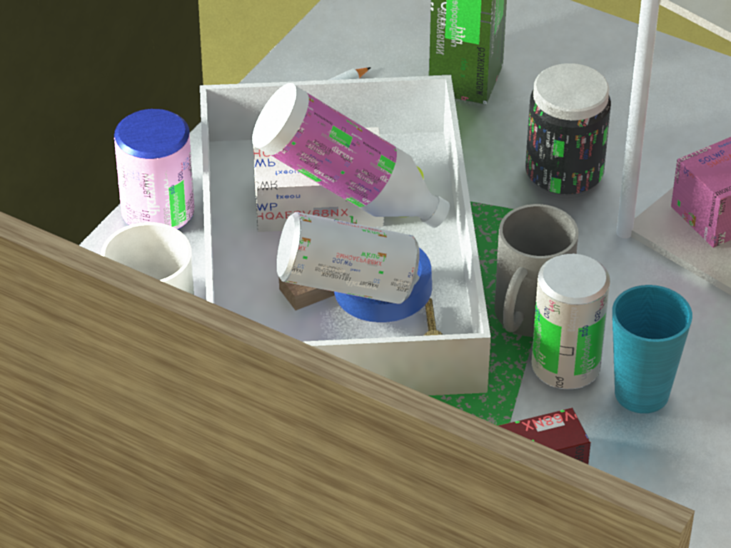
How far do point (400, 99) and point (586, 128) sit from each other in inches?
8.34

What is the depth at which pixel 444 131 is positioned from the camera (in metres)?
2.440

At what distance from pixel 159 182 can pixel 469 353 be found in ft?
1.213

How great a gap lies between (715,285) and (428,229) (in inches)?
11.52

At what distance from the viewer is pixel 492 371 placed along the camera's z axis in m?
2.200

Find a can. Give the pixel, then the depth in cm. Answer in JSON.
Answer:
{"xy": [348, 257], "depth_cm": 213.4}

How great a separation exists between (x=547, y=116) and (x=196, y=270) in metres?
0.384

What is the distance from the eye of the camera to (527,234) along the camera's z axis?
223.6 centimetres

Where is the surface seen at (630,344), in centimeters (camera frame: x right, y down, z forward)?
(24.0, 6.4, 209.4)

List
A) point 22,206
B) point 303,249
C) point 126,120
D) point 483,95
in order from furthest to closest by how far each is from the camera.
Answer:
point 22,206
point 483,95
point 126,120
point 303,249

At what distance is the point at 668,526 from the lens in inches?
54.42

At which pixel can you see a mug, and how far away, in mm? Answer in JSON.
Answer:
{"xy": [525, 259], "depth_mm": 2164}

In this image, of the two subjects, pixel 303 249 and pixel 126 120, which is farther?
pixel 126 120

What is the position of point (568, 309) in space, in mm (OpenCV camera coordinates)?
(185, 32, 2106)

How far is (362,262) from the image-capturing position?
7.014 feet

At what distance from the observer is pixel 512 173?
2.405 metres

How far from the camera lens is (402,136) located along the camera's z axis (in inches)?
96.03

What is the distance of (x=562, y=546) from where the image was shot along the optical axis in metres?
1.447

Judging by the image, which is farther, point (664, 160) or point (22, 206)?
point (22, 206)
